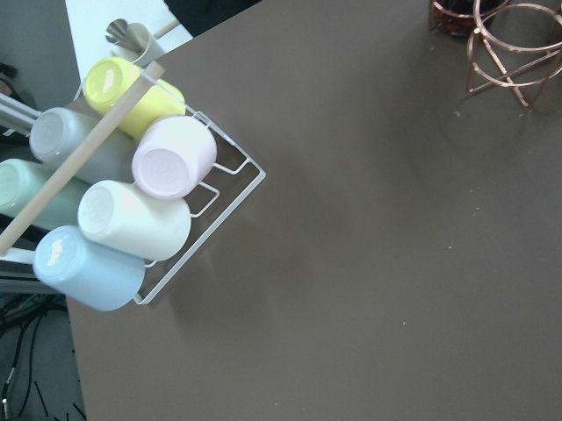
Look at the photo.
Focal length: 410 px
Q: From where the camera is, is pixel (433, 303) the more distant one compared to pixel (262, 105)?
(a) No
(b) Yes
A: (a)
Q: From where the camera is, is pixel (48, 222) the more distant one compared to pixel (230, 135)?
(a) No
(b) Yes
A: (a)
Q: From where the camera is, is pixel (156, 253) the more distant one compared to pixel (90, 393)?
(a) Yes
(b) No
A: (b)
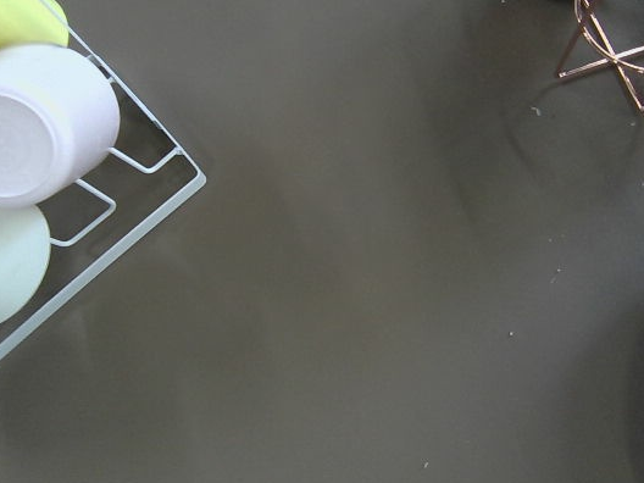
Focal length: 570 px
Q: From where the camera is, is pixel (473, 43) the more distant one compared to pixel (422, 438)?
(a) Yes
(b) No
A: (a)
